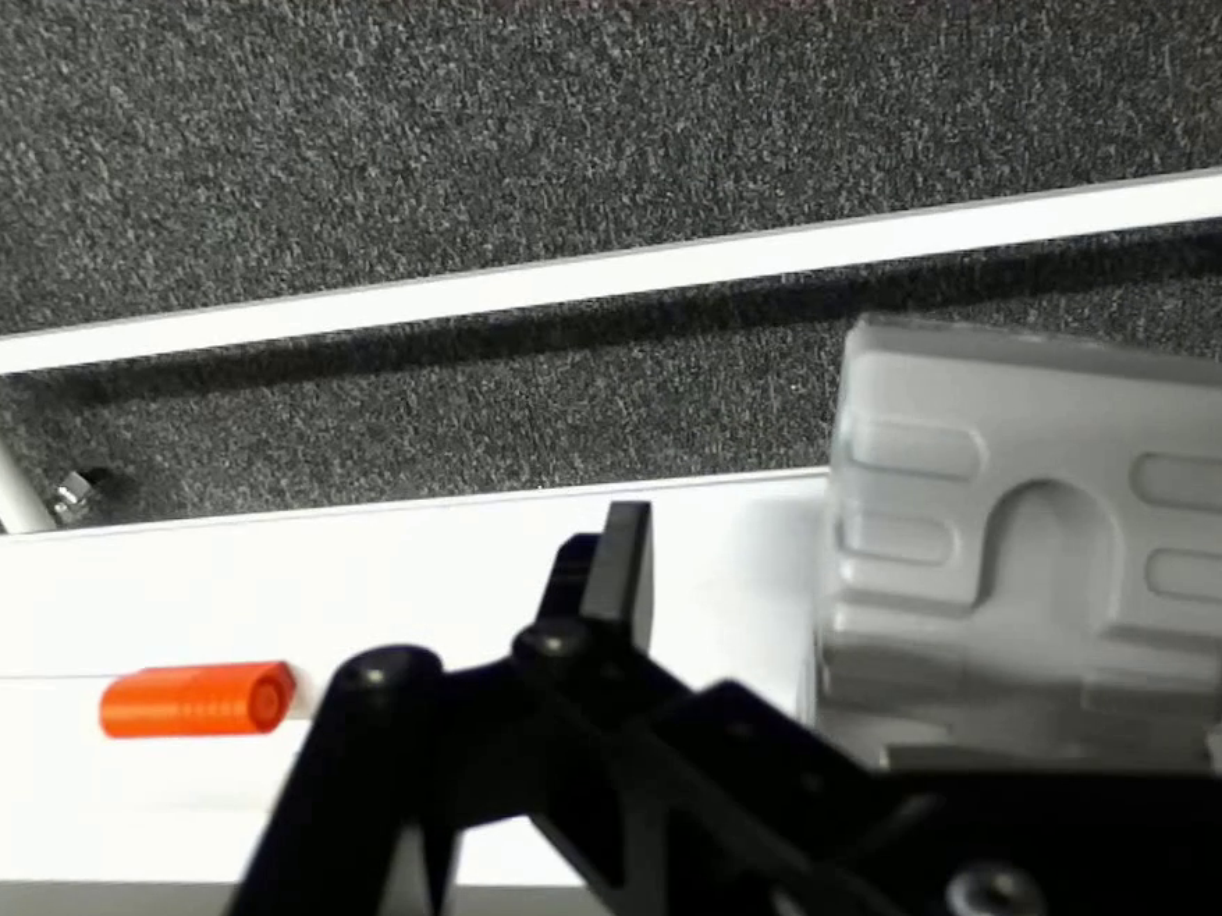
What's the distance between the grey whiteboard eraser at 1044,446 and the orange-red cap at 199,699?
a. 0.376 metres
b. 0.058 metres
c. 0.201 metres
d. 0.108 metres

c. 0.201 metres

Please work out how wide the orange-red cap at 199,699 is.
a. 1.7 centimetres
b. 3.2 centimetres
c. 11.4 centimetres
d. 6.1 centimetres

a. 1.7 centimetres

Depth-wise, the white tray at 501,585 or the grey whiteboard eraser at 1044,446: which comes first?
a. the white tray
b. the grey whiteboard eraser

b. the grey whiteboard eraser

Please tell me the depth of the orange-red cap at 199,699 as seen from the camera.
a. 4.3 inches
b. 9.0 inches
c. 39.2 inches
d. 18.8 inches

b. 9.0 inches

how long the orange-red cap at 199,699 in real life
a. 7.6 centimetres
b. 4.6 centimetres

b. 4.6 centimetres

